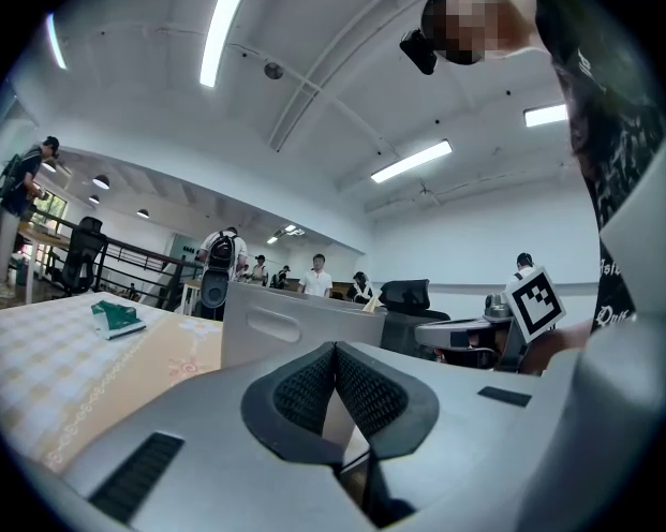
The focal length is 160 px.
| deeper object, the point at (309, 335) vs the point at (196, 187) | The point at (196, 187). |
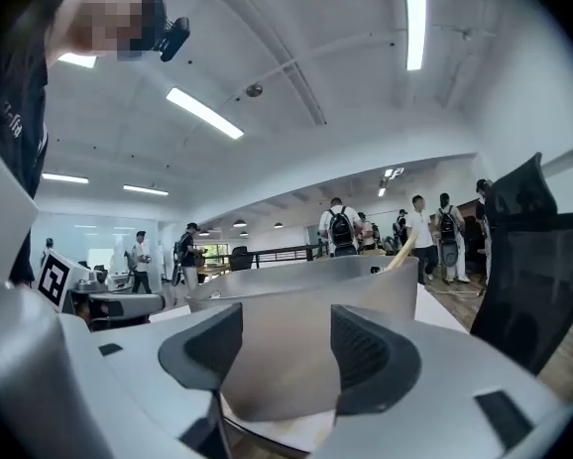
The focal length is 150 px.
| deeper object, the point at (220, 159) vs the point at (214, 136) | The point at (220, 159). |
